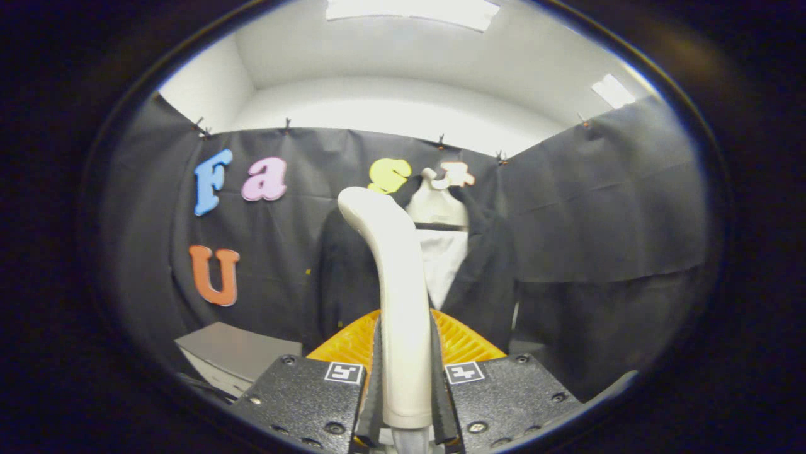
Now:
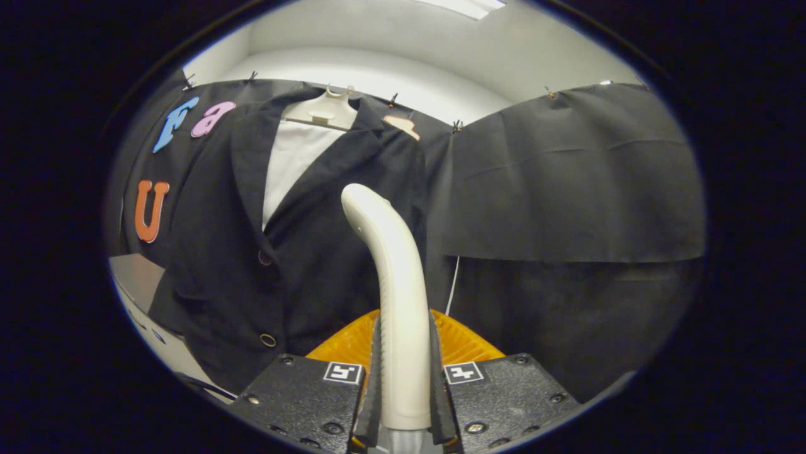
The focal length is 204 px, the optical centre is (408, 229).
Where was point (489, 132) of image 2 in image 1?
[536, 167]
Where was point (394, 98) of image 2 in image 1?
[441, 139]
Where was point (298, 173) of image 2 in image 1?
[450, 275]
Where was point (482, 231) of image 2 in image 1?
[542, 261]
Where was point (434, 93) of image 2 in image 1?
[470, 124]
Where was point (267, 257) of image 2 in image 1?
hidden
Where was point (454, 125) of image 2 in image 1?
[498, 156]
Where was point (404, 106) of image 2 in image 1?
[452, 146]
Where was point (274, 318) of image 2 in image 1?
hidden
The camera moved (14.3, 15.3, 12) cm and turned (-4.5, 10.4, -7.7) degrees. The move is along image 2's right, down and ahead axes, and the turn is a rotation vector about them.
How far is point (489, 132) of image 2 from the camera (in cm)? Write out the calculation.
Match in image 1: (536, 167)
Lens distortion: too large to triangulate
Estimated depth ≈ 73.2 cm
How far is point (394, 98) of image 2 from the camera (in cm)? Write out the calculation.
Match in image 1: (441, 139)
Lens distortion: too large to triangulate
Estimated depth ≈ 83.7 cm
